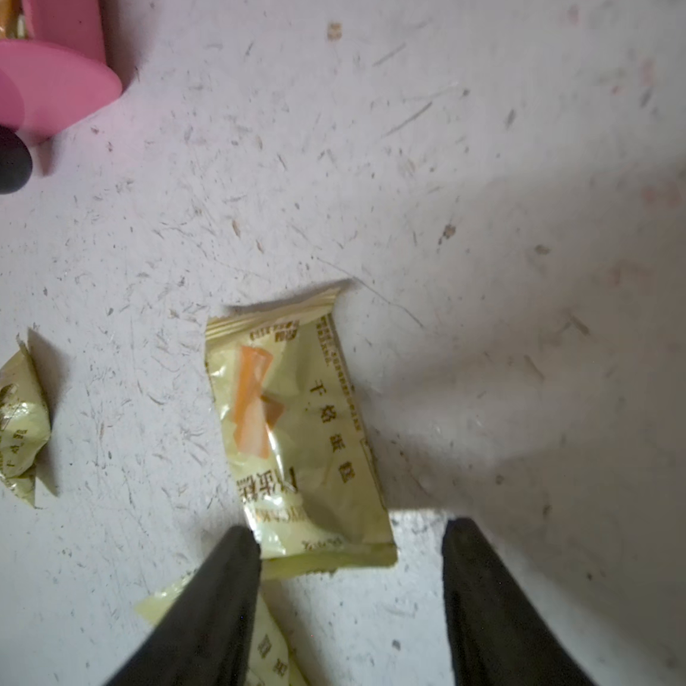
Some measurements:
### Measure the width of the yellow cookie from the image.
(A) 0.151 m
(B) 0.043 m
(C) 0.081 m
(B)

### depth of the yellow cookie
(A) 0.112 m
(B) 0.235 m
(C) 0.053 m
(A)

